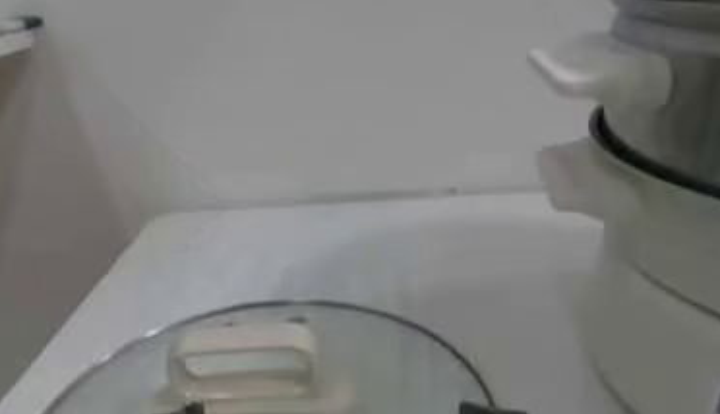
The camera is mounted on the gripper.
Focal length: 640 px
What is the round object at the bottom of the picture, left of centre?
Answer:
It looks like a clear pot lid with a pale handle on top.
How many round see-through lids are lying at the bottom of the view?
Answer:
Just one.
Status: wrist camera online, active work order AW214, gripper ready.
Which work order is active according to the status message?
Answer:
The active work order is AW214.
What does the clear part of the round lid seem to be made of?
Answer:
It seems to be made of glass.
Of the two, the white handle at pixel x=240, y=358 and point x=401, y=149, which is closest to the camera?
Answer:
white handle at pixel x=240, y=358
